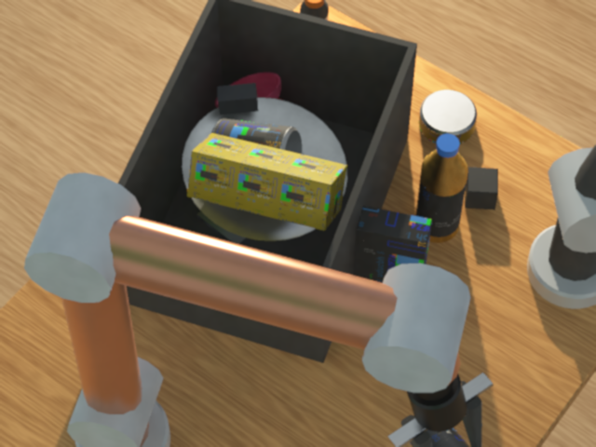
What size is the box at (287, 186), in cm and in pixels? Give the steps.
Actual span ≈ 20.0 cm
Edges: (190, 163), (341, 199)
Span in pixels = √((341 - 190)² + (199 - 163)²) = 155 px
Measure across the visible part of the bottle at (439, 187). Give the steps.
Actual span ≈ 6.2 cm
Edges: (419, 185), (464, 191)
Span in pixels = √((464 - 419)² + (191 - 185)²) = 45 px
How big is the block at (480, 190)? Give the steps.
Actual span ≈ 5.9 cm
Edges: (480, 209), (482, 168)
Span in pixels = √((482 - 480)² + (209 - 168)²) = 41 px
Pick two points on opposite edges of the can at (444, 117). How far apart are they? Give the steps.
Actual span ≈ 8.4 cm
Edges: (419, 117), (476, 117)
Span in pixels = 476 - 419 = 57 px
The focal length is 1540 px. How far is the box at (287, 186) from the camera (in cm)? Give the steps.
Distance from the camera = focal length · actual span / span in pixels = 1540 · 20.0 / 155 = 198.7 cm
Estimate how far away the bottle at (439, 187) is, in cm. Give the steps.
Distance from the camera = focal length · actual span / span in pixels = 1540 · 6.2 / 45 = 212.2 cm
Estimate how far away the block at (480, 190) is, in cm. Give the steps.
Distance from the camera = focal length · actual span / span in pixels = 1540 · 5.9 / 41 = 221.6 cm
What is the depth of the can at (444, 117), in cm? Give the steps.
Distance from the camera = focal length · actual span / span in pixels = 1540 · 8.4 / 57 = 226.9 cm
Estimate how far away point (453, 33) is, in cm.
362.3
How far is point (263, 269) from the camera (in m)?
1.58
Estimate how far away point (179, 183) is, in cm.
224.1
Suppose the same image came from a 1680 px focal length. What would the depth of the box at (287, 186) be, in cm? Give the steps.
Distance from the camera = focal length · actual span / span in pixels = 1680 · 20.0 / 155 = 216.8 cm
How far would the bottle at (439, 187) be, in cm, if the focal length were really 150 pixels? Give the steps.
Distance from the camera = focal length · actual span / span in pixels = 150 · 6.2 / 45 = 20.7 cm
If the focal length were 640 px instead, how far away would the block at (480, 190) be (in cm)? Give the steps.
Distance from the camera = focal length · actual span / span in pixels = 640 · 5.9 / 41 = 92.1 cm
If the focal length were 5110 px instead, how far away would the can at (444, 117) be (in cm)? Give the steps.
Distance from the camera = focal length · actual span / span in pixels = 5110 · 8.4 / 57 = 753.1 cm
